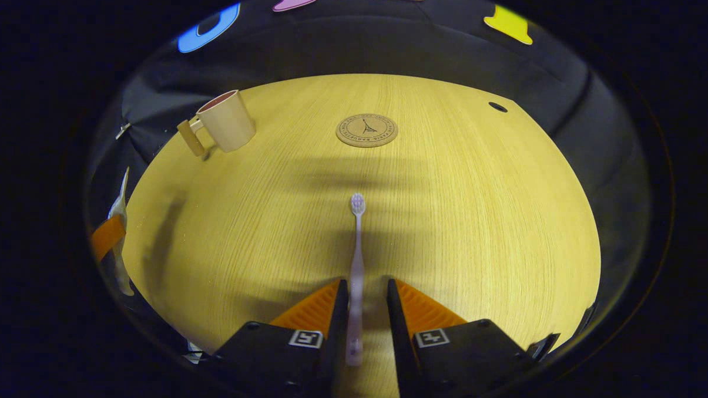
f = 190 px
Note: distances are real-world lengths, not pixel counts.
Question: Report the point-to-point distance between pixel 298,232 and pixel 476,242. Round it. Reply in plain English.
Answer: My estimate is 18 cm.

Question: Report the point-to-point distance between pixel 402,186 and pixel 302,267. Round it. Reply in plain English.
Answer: My estimate is 14 cm.

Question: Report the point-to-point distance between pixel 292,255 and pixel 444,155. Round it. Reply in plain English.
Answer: My estimate is 22 cm.

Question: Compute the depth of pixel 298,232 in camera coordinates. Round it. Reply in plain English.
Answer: Maybe 17 cm.

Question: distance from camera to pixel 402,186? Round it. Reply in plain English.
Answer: Its depth is about 20 cm.

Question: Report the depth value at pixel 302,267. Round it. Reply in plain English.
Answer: Close to 15 cm.

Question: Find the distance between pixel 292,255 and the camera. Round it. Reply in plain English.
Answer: Maybe 16 cm.

